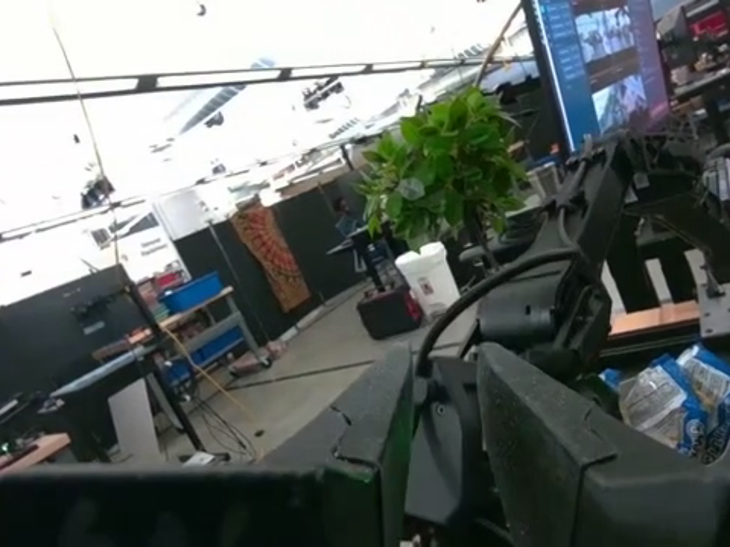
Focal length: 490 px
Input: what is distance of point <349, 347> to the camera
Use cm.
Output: 440.0 cm
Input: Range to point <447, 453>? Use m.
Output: 0.226 m
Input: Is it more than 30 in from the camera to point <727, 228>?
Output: Nope
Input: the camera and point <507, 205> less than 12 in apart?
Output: Nope
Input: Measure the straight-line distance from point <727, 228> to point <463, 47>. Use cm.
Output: 528.4 cm
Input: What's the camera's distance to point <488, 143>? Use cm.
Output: 58.0 cm
